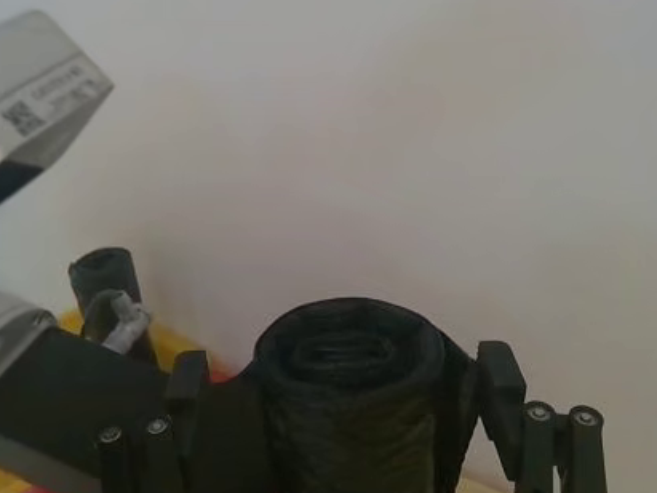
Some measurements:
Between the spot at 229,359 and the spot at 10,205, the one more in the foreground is the spot at 229,359.
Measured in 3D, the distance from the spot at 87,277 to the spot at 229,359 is 13.0 cm.
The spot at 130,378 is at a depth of 20.4 cm.
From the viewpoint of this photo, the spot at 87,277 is 45.1 cm away.
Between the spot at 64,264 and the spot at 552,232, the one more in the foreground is the spot at 552,232.
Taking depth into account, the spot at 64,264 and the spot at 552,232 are 51.1 cm apart.
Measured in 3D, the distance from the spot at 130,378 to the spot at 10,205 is 54.9 cm.
